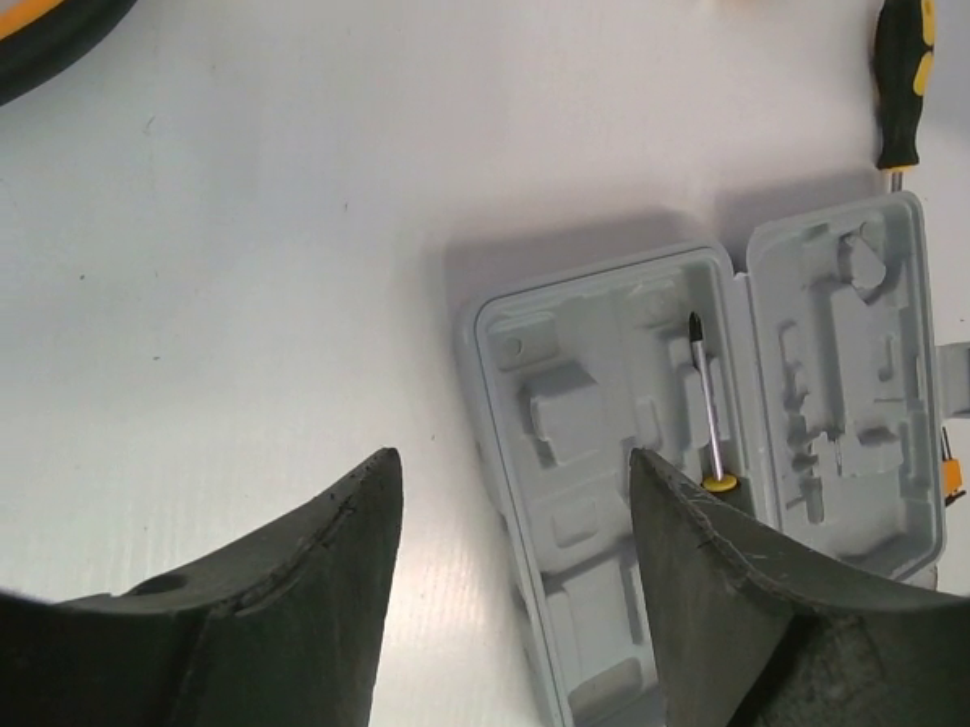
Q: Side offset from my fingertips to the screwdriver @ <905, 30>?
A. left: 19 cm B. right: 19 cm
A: B
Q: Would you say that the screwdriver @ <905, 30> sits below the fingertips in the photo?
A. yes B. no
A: B
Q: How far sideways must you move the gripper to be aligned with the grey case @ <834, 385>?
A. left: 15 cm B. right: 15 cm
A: B
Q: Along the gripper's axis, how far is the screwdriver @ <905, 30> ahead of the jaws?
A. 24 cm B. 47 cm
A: A
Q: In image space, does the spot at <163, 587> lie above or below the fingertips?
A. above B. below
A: B
